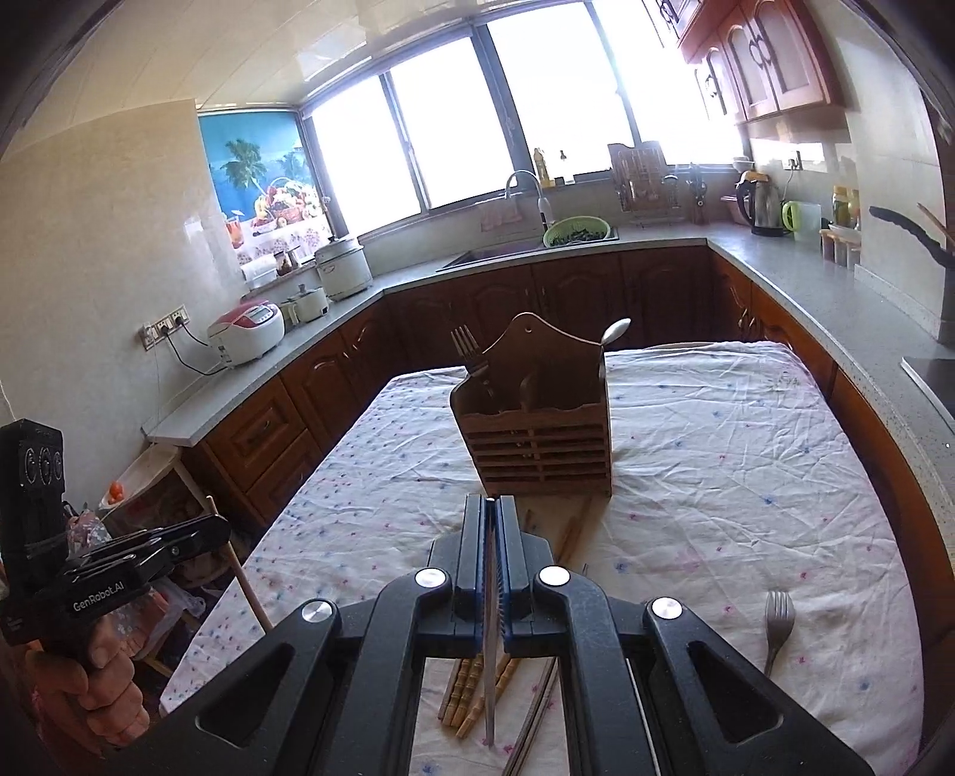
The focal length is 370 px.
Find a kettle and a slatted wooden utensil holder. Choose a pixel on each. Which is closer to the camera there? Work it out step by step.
Kettle: pixel (757, 197), depth ≈ 93.6 cm
Slatted wooden utensil holder: pixel (535, 432), depth ≈ 34.7 cm
Compare the depths: 34.7 < 93.6
Closer to the camera: slatted wooden utensil holder
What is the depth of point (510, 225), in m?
1.794
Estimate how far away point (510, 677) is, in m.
0.234
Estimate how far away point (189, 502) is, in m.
0.928
